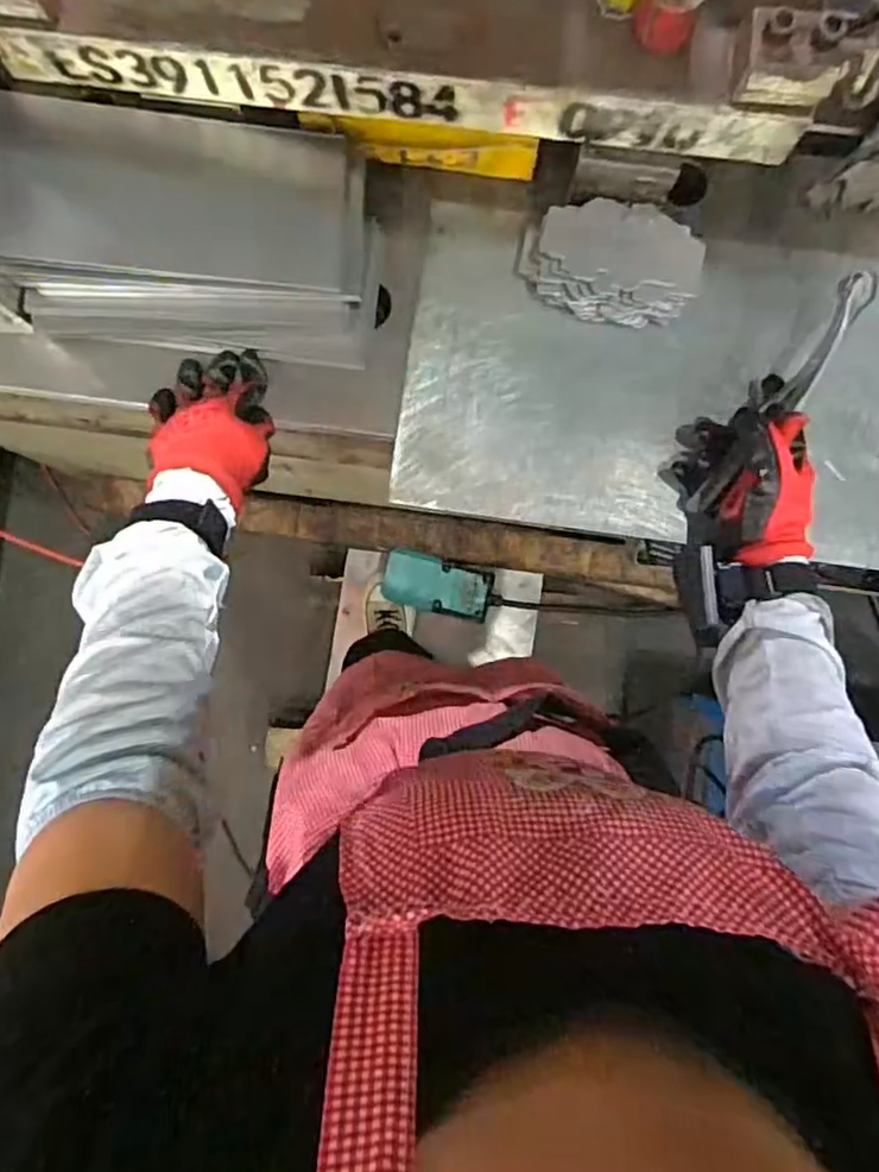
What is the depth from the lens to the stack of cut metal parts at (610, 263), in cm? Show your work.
Opposite edges: (515, 265), (703, 265)
Actual size across the view ≈ 15.0 cm
Size in pixels = 703 − 515 = 188 px
Focal length ≈ 710 px
Distance = focal length × actual size / size in pixels = 710 × 15.0 / 188 = 56.6 cm
